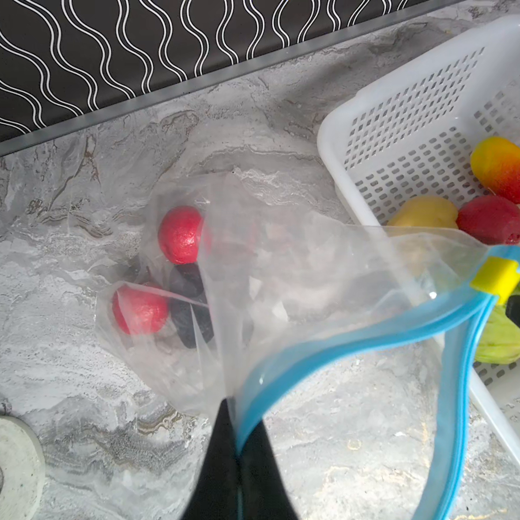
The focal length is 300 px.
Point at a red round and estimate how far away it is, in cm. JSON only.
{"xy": [184, 219], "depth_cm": 32.6}
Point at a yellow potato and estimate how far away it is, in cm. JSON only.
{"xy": [428, 210], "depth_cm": 30.8}
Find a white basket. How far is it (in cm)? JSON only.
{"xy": [504, 81], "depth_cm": 33.1}
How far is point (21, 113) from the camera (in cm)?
41.7
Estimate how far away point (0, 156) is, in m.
0.432
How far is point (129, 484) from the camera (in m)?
0.319
